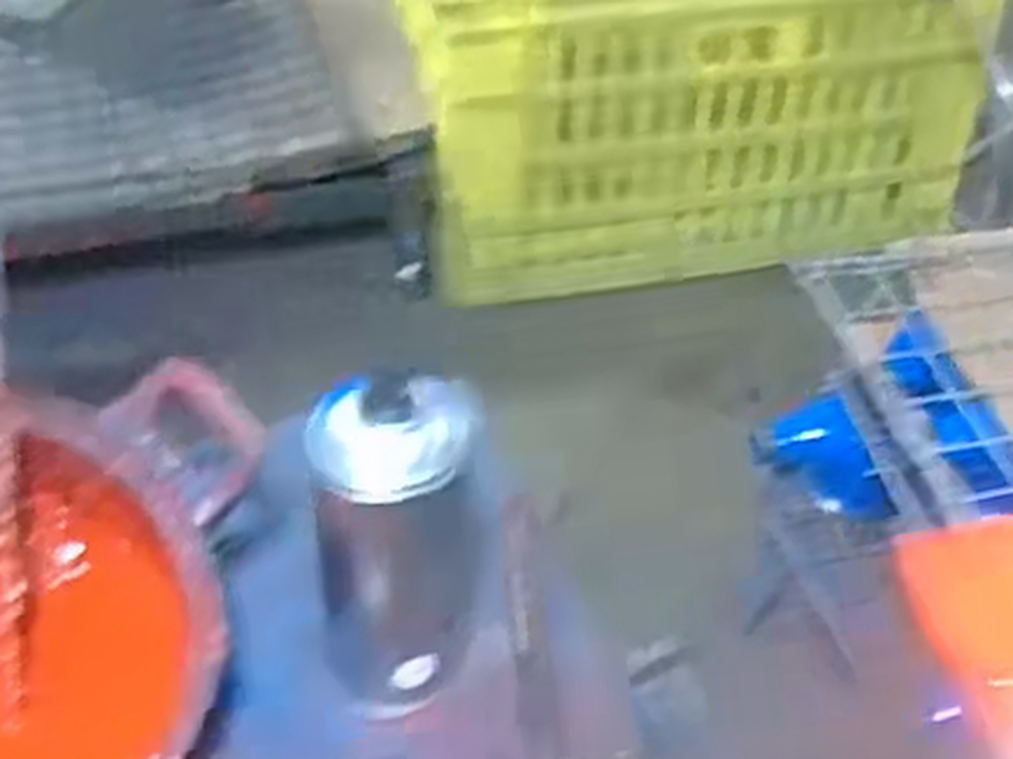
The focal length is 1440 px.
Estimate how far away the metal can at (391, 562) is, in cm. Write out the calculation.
Edges: (391, 371), (391, 708)
True span ≈ 14.8 cm
Apparent span = 708 − 371 = 337 px
Distance from the camera = focal length × true span / apparent span = 1440 × 14.8 / 337 = 63.2 cm
